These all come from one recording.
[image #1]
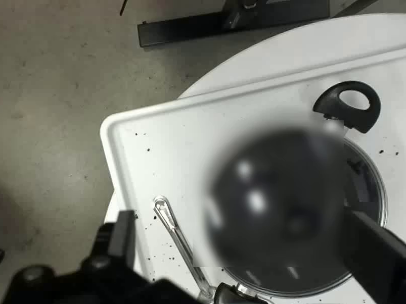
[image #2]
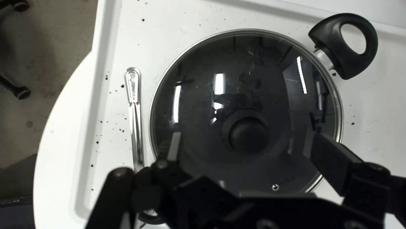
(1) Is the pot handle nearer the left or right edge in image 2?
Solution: right
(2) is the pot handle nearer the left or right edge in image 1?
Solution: right
